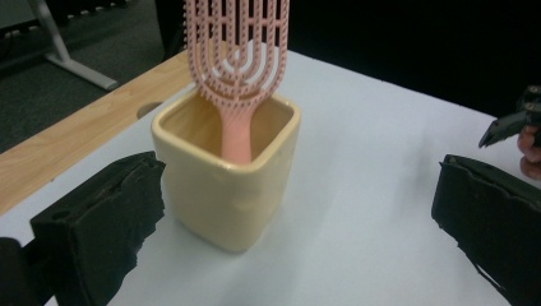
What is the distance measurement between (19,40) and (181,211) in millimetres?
2129

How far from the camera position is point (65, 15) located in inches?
72.50

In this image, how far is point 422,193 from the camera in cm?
30.7

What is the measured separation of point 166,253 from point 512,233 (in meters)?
0.23

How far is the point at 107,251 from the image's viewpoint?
0.06 metres

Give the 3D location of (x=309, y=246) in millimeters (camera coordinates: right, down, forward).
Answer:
(35, 84, 249)

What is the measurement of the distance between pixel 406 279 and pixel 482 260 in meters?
0.19

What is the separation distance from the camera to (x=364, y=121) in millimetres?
387

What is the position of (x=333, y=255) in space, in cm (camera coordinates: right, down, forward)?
(5.6, 9.1, 24.6)

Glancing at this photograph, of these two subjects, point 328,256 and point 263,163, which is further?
point 328,256

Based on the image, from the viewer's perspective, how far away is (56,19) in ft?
5.91

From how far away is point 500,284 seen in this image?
0.07 metres

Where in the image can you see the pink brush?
(236, 58)

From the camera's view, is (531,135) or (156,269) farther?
(531,135)

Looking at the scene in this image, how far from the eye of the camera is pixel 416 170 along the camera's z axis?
1.086 ft

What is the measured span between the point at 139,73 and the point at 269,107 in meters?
1.55

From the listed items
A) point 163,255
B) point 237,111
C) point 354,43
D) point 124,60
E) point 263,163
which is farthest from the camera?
point 124,60

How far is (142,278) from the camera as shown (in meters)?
0.21
